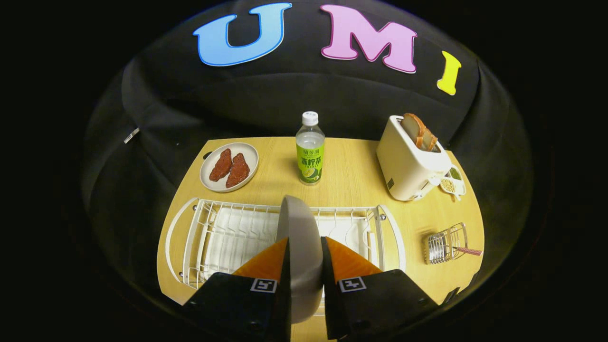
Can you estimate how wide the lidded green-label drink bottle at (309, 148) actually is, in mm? Best guess: 56 mm.
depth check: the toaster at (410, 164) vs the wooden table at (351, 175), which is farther The wooden table.
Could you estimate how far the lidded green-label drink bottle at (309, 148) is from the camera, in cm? I'd say 30.6 cm.
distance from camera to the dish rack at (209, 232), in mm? The dish rack at (209, 232) sits about 307 mm away.
